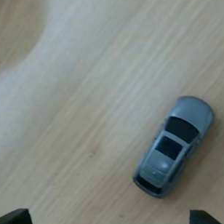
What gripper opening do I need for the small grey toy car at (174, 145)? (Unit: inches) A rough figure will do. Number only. 1
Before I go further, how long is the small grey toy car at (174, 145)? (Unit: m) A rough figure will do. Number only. 0.07
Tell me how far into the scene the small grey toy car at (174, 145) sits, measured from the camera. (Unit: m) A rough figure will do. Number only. 0.17
